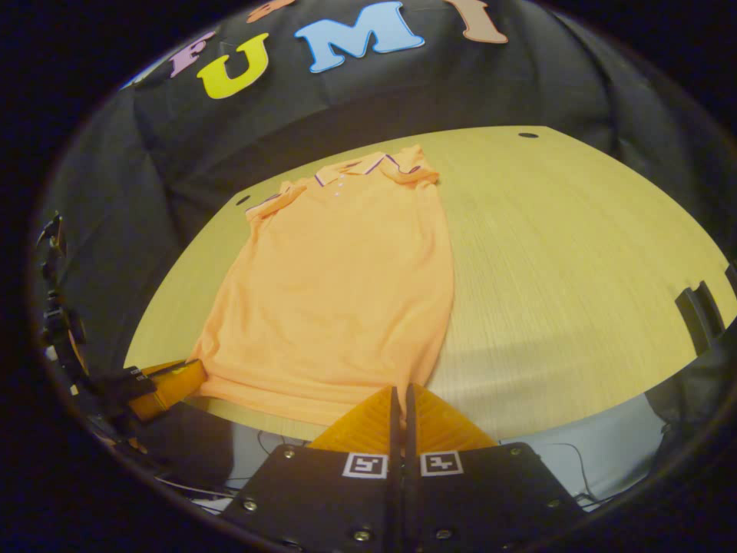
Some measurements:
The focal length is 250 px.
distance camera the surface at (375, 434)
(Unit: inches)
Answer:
It's 3.4 in away.
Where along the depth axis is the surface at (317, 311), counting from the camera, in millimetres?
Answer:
The surface at (317, 311) sits about 228 mm away.
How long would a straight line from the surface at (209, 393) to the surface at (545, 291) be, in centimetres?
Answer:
33.2 cm
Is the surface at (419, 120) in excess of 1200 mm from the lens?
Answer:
No.
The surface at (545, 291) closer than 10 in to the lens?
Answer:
Yes.
